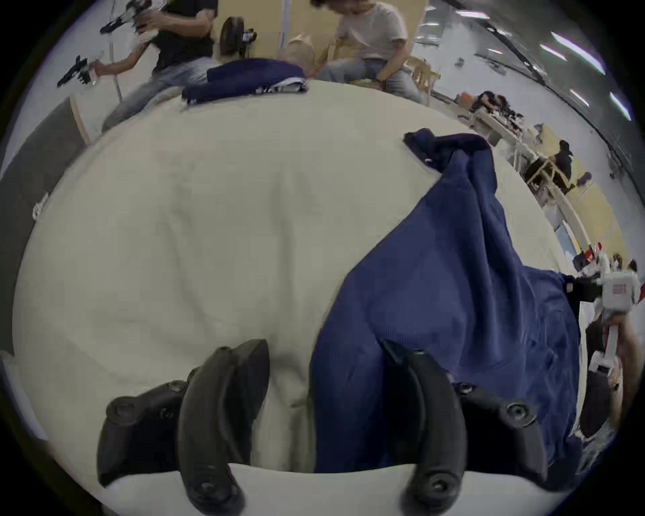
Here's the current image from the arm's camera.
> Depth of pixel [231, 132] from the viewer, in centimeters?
About 20.9 centimeters
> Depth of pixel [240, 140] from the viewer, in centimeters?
About 19.6 centimeters
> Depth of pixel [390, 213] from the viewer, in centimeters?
About 15.8 centimeters
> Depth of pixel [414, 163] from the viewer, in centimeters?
About 21.0 centimeters
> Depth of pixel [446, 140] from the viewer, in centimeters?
About 20.2 centimeters
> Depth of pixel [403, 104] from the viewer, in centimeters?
About 41.1 centimeters
